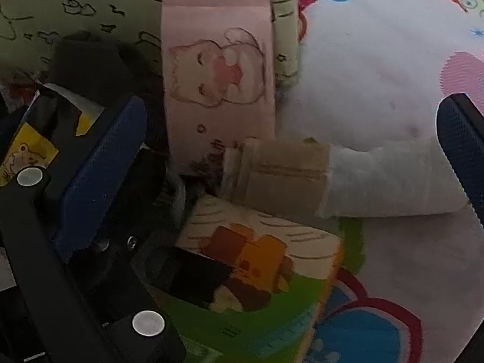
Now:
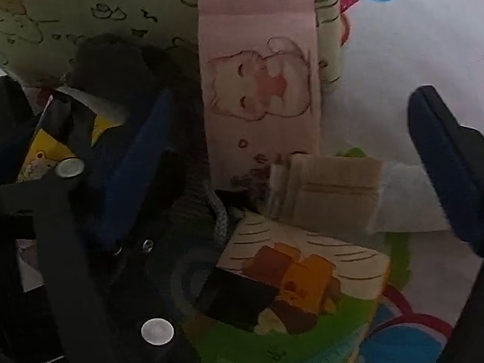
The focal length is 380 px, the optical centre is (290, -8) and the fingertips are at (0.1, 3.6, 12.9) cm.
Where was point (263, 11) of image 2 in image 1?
[221, 3]
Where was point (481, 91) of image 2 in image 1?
[434, 86]
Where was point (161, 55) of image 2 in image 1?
[131, 51]
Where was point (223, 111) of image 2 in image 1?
[183, 97]
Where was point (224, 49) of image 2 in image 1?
[184, 38]
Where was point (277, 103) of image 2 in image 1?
[233, 91]
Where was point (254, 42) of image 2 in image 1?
[212, 32]
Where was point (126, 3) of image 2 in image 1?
out of view
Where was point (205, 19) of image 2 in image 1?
[167, 10]
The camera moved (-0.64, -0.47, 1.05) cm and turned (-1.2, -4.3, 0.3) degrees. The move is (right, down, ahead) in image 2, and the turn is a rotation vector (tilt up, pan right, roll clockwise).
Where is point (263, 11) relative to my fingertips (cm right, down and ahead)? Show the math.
In image 1: (221, 3)
Lens distortion: small
With the camera's turn undone = (221, 3) rotated by (1.2, 4.3, -0.3) degrees = (250, -5)
Shift in y = -5 - 11 = -16 px
Pixels from centre = -5 - (-8) = 3 px
Depth = (focal length · move down - pixels from centre · move ahead) / shift = (380 · (-0.47) - 3 · 1.05) / (-16) = (-178.6 - 3.15) / (-16) = -181.75 / (-16) = 11.4 cm
Right of the camera = (x - centre x) · depth / focal length = (263 - 290) · 11.4 / 380 = -0.8 cm
Down from the camera = (y - centre y) · depth / focal length = (11 - (-8)) · 11.4 / 380 = 0.6 cm
Offset = (right, down, depth) - fingertips = (-0.8, 0.6, 11.4) - (0.1, 3.6, 12.9) = (-0.9, -3.0, -1.5) cm
Would closing now pinch that exact spot? no
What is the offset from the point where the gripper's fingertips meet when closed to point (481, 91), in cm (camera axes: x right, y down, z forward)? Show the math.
In image 1: (434, 86)
Lens distortion: too large to triangulate
Depth by eye ≈ 15.9 cm
Right of the camera ≈ 9.0 cm
Down from the camera ≈ 4.7 cm
Offset = (right, down, depth) - fingertips = (9.0, 4.7, 15.9) - (0.1, 3.6, 12.9) = (8.9, 1.1, 3.0) cm
Would closing now pinch that exact spot? no
